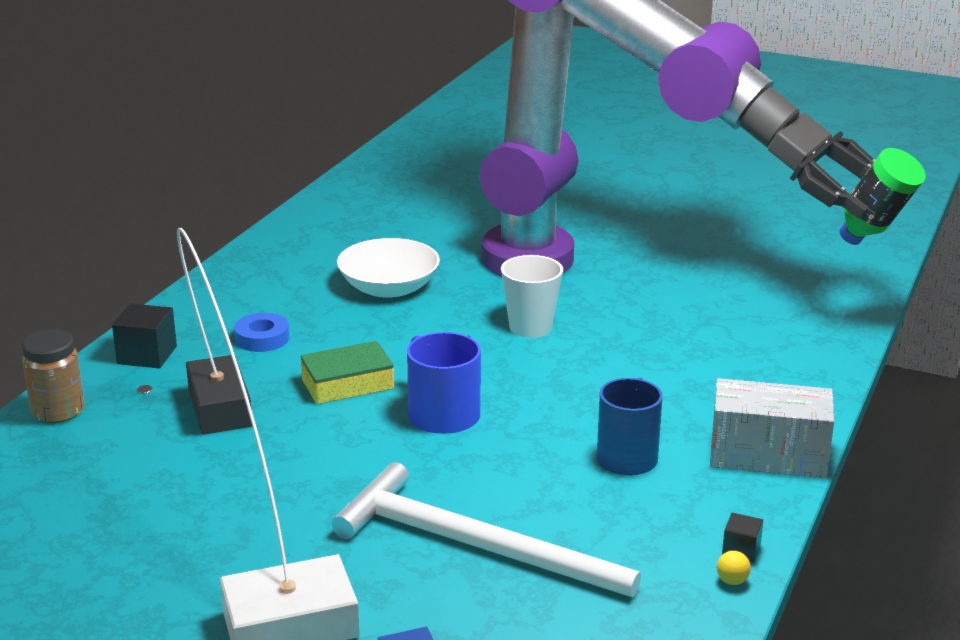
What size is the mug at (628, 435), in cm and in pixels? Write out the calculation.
True span ≈ 10.5 cm
Edges: (627, 474), (631, 378)
Apparent span = sqrt((631 - 627)^2 + (474 - 378)^2) = 96 px
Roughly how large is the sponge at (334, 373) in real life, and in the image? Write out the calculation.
True span ≈ 10.5 cm
Edges: (303, 380), (392, 363)
Apparent span = sqrt((392 - 303)^2 + (380 - 363)^2) = 91 px
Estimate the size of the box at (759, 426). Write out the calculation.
True span ≈ 12.5 cm
Edges: (713, 423), (832, 433)
Apparent span = sqrt((832 - 713)^2 + (433 - 423)^2) = 119 px
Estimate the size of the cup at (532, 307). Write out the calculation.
True span ≈ 10.6 cm
Edges: (532, 255), (532, 337)
Apparent span = 337 - 255 = 82 px
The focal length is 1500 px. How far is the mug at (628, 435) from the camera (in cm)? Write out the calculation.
Distance from the camera = focal length * true span / apparent span = 1500 * 10.5 / 96 = 164.1 cm
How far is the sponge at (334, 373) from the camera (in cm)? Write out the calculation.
Distance from the camera = focal length * true span / apparent span = 1500 * 10.5 / 91 = 173.1 cm
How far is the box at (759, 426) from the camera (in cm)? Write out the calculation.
Distance from the camera = focal length * true span / apparent span = 1500 * 12.5 / 119 = 157.6 cm
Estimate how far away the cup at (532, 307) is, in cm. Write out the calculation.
Distance from the camera = focal length * true span / apparent span = 1500 * 10.6 / 82 = 193.9 cm
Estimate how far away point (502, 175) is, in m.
1.967
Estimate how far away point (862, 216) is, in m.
1.783
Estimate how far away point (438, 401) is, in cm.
166.5
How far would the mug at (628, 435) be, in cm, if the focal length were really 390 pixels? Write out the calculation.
Distance from the camera = focal length * true span / apparent span = 390 * 10.5 / 96 = 42.7 cm
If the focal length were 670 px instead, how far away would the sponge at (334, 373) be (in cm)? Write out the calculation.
Distance from the camera = focal length * true span / apparent span = 670 * 10.5 / 91 = 77.3 cm
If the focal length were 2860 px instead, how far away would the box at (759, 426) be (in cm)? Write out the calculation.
Distance from the camera = focal length * true span / apparent span = 2860 * 12.5 / 119 = 300.4 cm
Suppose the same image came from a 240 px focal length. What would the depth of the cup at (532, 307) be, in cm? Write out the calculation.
Distance from the camera = focal length * true span / apparent span = 240 * 10.6 / 82 = 31.0 cm
